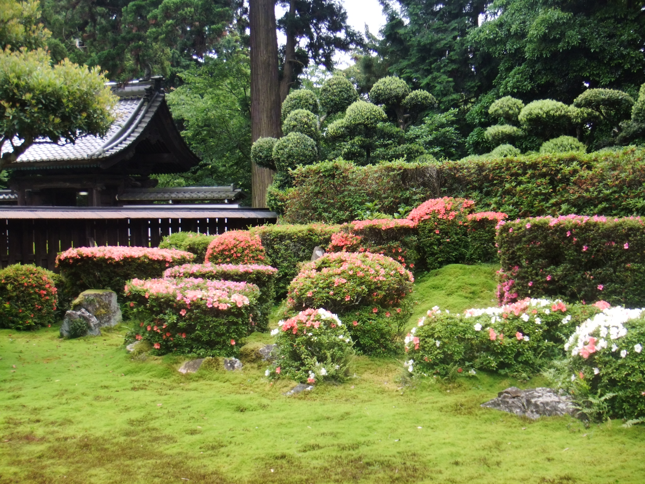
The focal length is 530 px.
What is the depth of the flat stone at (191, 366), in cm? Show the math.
Endpoints: (178, 369), (201, 364)
Actual size: about 26.9 cm
Size in pixels = sqrt((201 - 178)^2 + (369 - 364)^2) = 24 px
Distance from the camera = focal length * actual size / size in pixels = 530 * 26.9 / 24 = 594.0 cm
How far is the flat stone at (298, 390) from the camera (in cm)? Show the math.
Endpoints: (283, 394), (313, 386)
Actual size: about 30.3 cm
Size in pixels = sqrt((313 - 283)^2 + (394 - 386)^2) = 31 px
Distance from the camera = focal length * actual size / size in pixels = 530 * 30.3 / 31 = 518.0 cm
